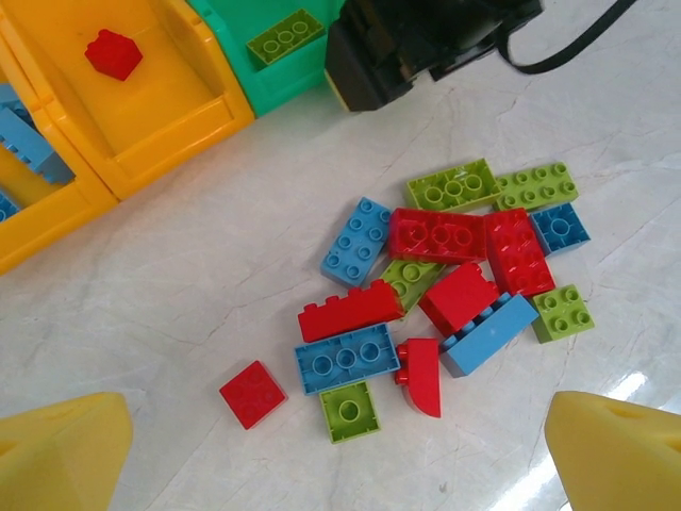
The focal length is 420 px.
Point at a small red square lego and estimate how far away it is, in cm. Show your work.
Pixel: (252, 393)
Edges: (231, 410), (273, 379)
Span in pixels = sqrt((273 - 231)^2 + (410 - 379)^2) = 52 px
True span: about 3.2 cm
Depth = focal length * true span / span in pixels = 420 * 3.2 / 52 = 25.8 cm
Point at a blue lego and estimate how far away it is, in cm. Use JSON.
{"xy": [347, 358], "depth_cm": 27.5}
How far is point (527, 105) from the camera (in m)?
0.36
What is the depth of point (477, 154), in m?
0.34
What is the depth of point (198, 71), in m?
0.36
